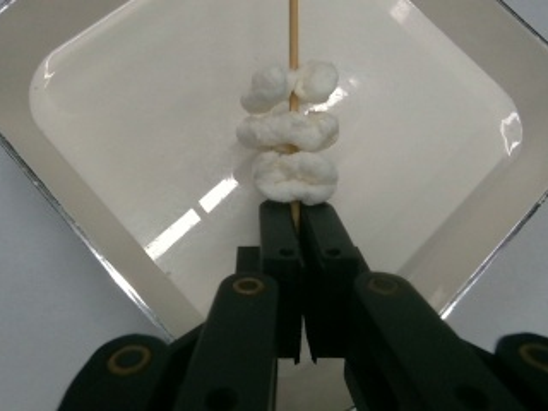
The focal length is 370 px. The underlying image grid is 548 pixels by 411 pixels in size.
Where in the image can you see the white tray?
(64, 216)

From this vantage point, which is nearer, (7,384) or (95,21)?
(7,384)

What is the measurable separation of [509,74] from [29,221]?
0.559 ft

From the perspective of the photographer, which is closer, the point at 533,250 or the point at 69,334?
the point at 69,334

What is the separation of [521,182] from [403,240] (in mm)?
44

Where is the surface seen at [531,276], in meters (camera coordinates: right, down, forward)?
(0.087, 0.024, 0.130)

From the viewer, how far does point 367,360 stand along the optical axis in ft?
0.216

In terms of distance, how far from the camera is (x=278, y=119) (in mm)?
89

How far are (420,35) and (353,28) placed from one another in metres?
0.026

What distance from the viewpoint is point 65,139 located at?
114 millimetres

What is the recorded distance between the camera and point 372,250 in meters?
0.121

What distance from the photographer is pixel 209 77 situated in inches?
4.97

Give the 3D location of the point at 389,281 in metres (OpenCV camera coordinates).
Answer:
(0.022, 0.014, 0.071)

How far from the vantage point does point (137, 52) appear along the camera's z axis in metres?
0.124

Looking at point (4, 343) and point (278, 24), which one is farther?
point (278, 24)

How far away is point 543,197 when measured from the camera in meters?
0.115

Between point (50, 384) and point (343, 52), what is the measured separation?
0.465 ft

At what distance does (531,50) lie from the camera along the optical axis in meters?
0.131
